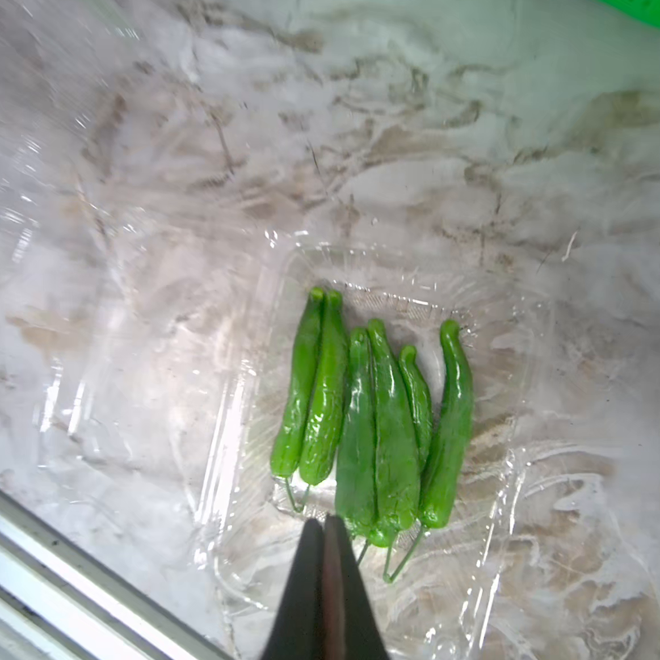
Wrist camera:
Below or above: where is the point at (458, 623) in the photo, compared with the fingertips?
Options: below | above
below
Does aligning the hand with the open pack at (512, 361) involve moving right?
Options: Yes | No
Yes
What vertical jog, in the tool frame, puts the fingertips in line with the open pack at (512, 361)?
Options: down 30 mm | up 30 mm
down 30 mm
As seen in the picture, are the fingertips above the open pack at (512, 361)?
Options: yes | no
no
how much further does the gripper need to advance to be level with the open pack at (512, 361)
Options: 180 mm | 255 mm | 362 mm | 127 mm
127 mm
